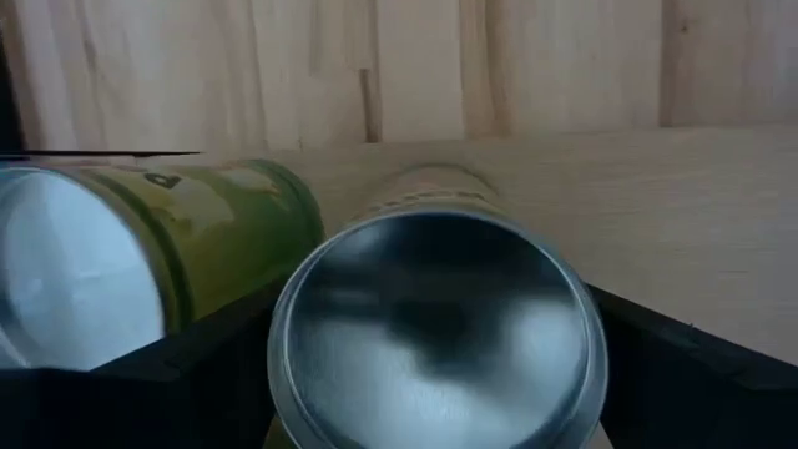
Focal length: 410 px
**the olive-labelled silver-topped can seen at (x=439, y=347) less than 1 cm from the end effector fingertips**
no

